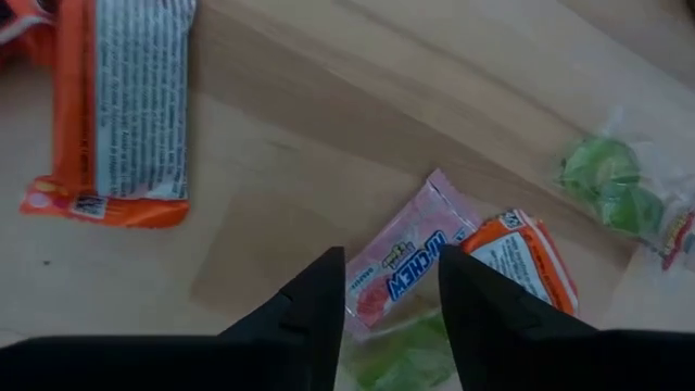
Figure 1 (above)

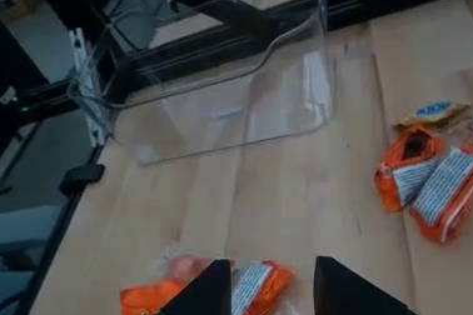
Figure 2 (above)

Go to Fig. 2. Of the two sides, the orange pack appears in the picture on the right.
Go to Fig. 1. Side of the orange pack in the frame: left.
